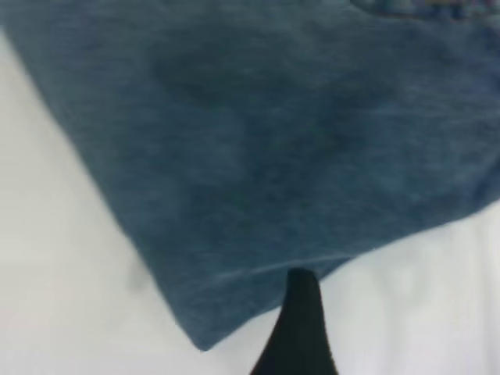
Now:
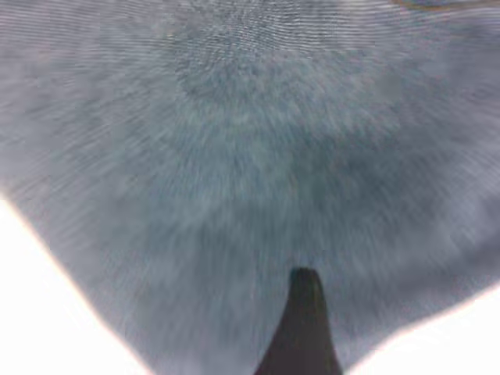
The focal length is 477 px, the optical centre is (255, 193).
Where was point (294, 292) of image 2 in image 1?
on the gripper
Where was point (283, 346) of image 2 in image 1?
on the gripper
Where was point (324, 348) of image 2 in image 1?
on the gripper
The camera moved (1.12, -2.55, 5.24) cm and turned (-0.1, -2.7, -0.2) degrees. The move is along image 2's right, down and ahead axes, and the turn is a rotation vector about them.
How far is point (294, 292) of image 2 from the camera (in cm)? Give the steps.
Same point in image 1: it moves with the camera, so can't triangulate
Depth ~ 11.2 cm
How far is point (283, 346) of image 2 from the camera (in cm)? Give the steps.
Same point in image 1: it moves with the camera, so can't triangulate
Depth ~ 9.0 cm
